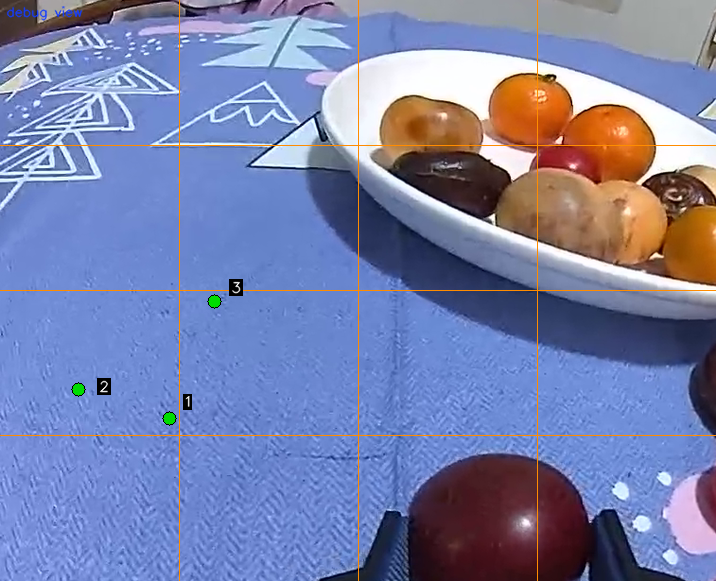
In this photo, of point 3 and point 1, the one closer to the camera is point 1.
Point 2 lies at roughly 166 millimetres from the camera.
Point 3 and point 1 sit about 51 millimetres from each other.
